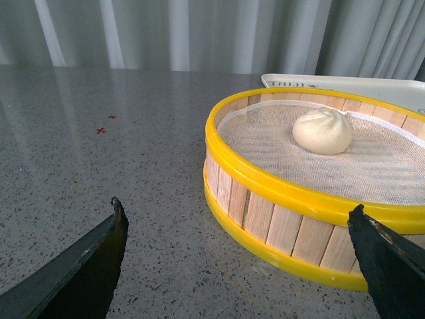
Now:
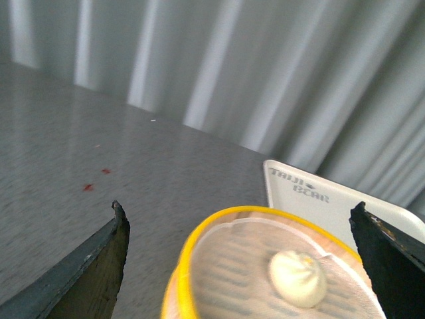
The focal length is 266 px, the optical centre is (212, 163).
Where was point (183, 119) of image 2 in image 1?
[170, 67]
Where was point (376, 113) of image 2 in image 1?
out of view
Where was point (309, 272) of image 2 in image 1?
[332, 118]
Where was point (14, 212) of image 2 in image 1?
[42, 160]
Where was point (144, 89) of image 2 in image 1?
[121, 47]
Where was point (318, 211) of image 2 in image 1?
hidden
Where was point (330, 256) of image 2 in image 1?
[348, 114]
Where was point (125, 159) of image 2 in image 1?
[126, 105]
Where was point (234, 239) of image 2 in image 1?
[252, 124]
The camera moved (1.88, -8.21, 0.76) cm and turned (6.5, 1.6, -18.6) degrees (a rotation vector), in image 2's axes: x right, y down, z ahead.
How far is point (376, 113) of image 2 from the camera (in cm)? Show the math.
Match in image 1: out of view, so can't triangulate
Estimated depth ~ 59.5 cm
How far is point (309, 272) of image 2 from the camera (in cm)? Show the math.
Match in image 1: (332, 118)
Lens distortion: small
Corrected for the turn = (332, 118) rotated by (-6.5, -1.6, 18.6) degrees = (326, 187)
Parallax in y = 187 - 272 = -85 px
Pixels from centre = 187 - 163 = 24 px
Depth = (focal length * move down - pixels from centre * move ahead) / parallax = (266 * (-8.21) - 24 * 0.76) / (-85) = (-2183.86 - 18.24) / (-85) = -2202.1 / (-85) = 25.9 cm
